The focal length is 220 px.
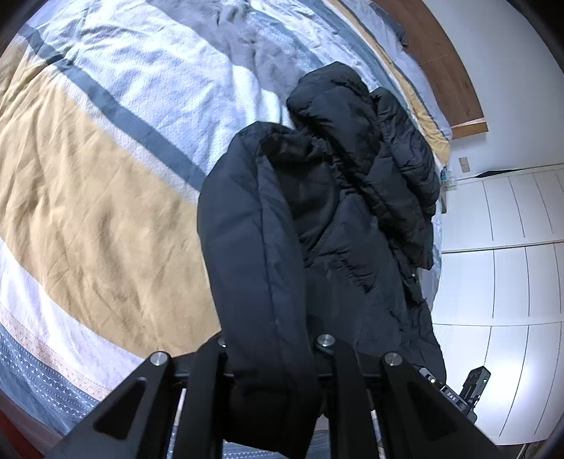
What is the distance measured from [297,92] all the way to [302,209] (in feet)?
0.594

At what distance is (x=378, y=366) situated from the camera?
0.067 metres

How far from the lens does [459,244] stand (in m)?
1.294

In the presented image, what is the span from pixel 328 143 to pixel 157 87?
9.09 inches

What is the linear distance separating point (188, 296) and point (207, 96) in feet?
0.746

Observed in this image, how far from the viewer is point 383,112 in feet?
1.140

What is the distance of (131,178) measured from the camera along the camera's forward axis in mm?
165

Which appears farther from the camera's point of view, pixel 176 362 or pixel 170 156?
pixel 170 156

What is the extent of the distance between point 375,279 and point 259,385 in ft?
0.885

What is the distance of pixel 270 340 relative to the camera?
73 mm

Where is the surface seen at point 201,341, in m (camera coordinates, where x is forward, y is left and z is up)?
(0.187, 0.080, -0.110)

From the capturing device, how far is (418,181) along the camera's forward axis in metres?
0.340

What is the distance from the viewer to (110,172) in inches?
6.02

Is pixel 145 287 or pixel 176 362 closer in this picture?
pixel 176 362

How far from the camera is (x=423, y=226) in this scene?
36.6 centimetres

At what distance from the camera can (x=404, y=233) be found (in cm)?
33.0

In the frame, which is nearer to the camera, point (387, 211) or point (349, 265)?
point (349, 265)

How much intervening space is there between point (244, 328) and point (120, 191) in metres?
0.172

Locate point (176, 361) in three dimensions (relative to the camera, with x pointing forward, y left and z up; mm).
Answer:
(68, 42, -52)

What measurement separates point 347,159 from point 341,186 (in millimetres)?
39

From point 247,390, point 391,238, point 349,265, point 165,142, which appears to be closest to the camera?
point 247,390

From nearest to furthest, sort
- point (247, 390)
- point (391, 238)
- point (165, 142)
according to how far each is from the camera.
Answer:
point (247, 390) < point (165, 142) < point (391, 238)

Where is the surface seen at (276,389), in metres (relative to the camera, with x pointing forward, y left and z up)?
(0.062, 0.002, -0.056)
